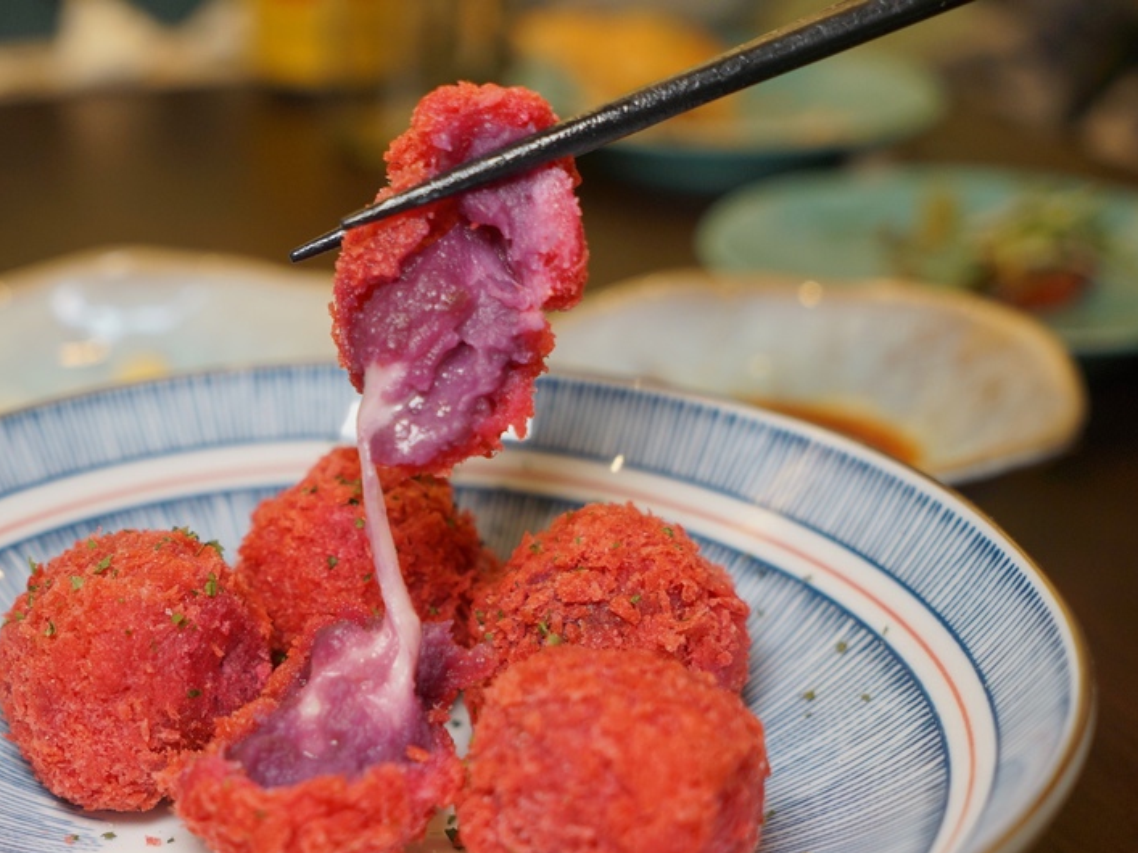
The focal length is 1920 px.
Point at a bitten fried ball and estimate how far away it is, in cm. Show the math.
Position in the image: (457, 284)
Opposite edges: (417, 469), (503, 89)
Apparent size = √((503 - 417)² + (469 - 89)²) = 390 px
Actual size ≈ 5.6 cm
Depth = focal length · actual size / apparent size = 1920 · 5.6 / 390 = 27.6 cm
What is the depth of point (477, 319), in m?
0.28
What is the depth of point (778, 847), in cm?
27.3
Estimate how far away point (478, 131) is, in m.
0.28
